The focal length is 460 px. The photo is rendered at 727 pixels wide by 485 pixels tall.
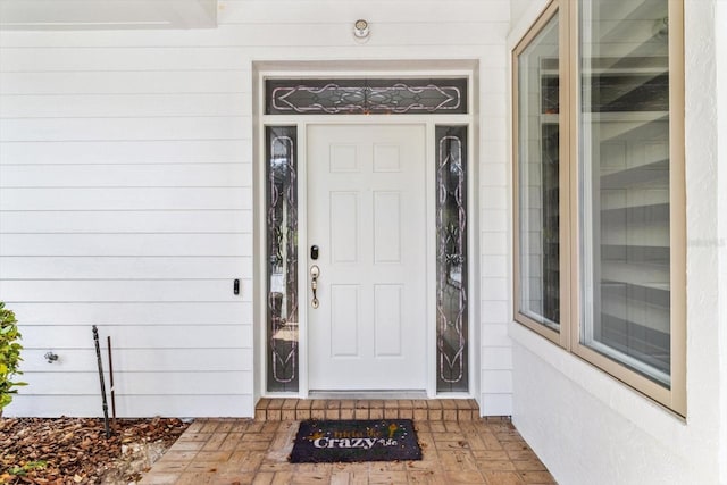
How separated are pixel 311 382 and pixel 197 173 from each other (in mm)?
1653

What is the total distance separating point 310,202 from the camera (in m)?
3.22

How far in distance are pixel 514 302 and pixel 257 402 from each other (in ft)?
6.05

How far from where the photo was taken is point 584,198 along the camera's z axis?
2.08m

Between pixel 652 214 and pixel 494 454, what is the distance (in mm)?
1647

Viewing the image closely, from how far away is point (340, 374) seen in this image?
327 centimetres

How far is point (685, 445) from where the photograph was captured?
132 cm

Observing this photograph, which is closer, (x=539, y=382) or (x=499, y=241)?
(x=539, y=382)

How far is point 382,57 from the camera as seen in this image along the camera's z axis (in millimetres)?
3020

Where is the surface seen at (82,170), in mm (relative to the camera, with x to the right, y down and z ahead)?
(-1870, -476, 3031)

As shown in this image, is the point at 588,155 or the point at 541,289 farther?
the point at 541,289

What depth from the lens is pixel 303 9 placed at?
301cm

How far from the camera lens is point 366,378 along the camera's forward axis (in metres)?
3.27

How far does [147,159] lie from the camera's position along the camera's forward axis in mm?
3029

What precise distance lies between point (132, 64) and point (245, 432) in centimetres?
251

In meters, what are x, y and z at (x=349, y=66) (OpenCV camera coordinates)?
(-0.10, -1.20, 3.09)

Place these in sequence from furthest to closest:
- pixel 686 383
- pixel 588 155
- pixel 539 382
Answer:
pixel 539 382
pixel 588 155
pixel 686 383

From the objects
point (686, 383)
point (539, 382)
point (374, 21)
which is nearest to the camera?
point (686, 383)

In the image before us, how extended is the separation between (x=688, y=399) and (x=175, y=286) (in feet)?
9.17

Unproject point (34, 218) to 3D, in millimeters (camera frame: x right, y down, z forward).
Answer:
(-2186, -159, 3029)

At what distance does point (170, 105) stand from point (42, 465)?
2237 millimetres

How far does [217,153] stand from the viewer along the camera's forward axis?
302 cm

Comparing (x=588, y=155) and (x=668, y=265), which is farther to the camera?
(x=588, y=155)
